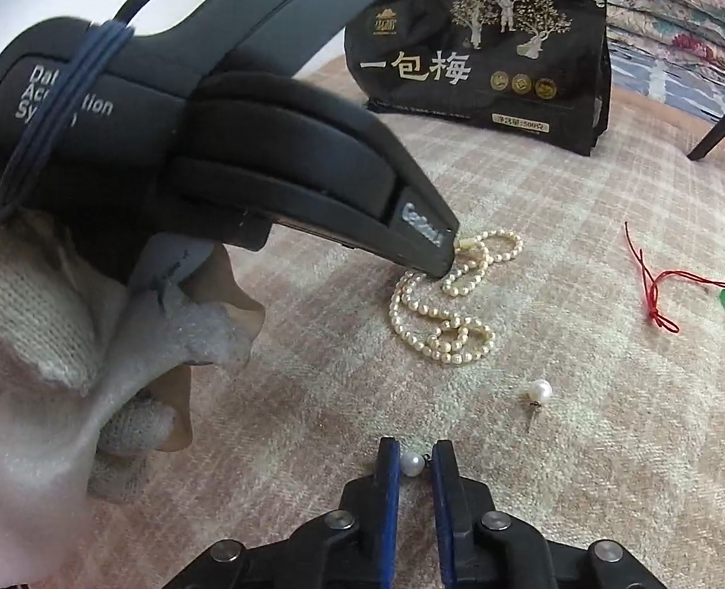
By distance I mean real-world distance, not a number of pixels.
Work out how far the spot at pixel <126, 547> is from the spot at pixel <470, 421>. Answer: 17.0 cm
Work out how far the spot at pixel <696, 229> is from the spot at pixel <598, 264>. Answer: 9.4 cm
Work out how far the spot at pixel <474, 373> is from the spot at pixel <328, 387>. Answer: 5.9 cm
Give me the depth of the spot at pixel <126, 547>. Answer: 11.7 cm
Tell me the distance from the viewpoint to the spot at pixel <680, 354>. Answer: 11.3 cm
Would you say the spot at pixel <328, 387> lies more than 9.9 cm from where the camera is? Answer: Yes
